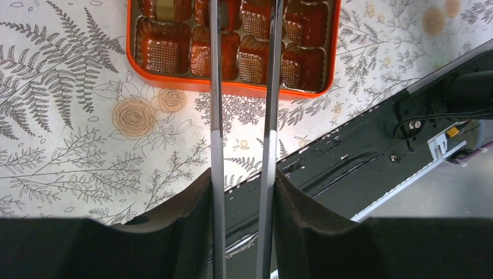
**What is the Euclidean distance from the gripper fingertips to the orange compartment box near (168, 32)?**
approximately 0.158m

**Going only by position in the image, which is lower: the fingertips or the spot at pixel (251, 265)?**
the spot at pixel (251, 265)

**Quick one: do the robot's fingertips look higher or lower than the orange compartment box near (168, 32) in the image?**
lower

